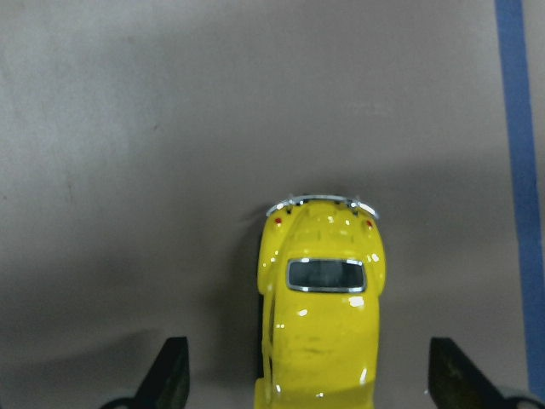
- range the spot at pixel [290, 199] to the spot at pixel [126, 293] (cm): 8.0
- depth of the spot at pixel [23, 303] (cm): 16.7
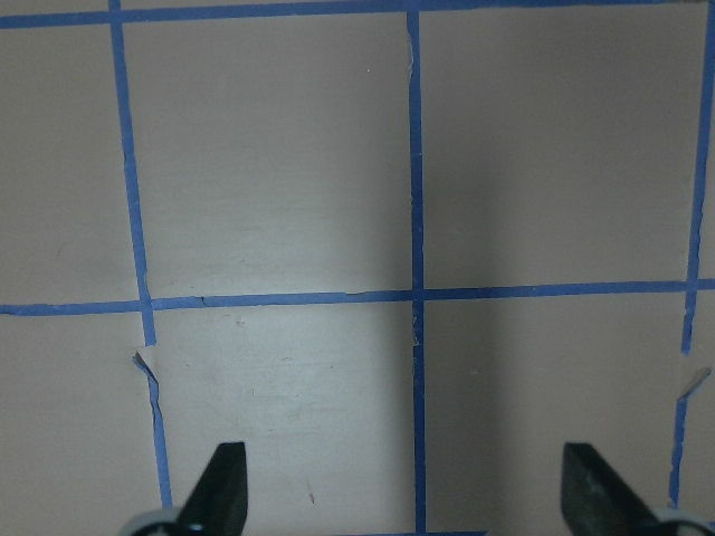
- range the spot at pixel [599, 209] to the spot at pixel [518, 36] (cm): 16.0
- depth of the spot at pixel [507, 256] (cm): 45.4
